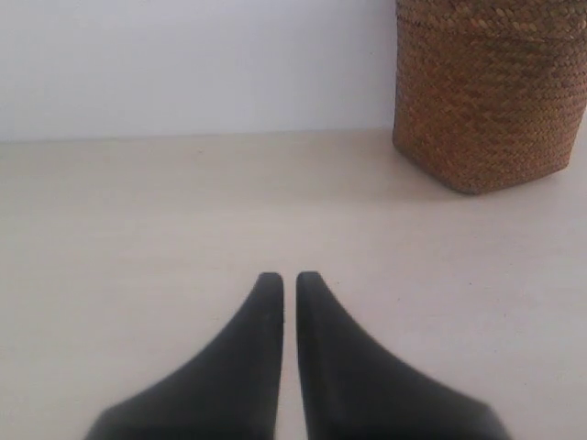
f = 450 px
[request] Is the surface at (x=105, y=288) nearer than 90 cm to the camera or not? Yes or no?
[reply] Yes
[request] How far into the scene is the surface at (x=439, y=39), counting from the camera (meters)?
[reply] From the lens, the surface at (x=439, y=39) is about 0.456 m away.
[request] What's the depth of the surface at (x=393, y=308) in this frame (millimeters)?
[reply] The camera is separated from the surface at (x=393, y=308) by 374 mm.
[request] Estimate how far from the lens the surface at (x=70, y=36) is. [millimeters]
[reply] The estimated depth of the surface at (x=70, y=36) from the camera is 619 mm.
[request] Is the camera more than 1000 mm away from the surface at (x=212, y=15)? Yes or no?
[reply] No
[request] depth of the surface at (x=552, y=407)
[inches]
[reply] In this image, the depth of the surface at (x=552, y=407) is roughly 11.7 in.
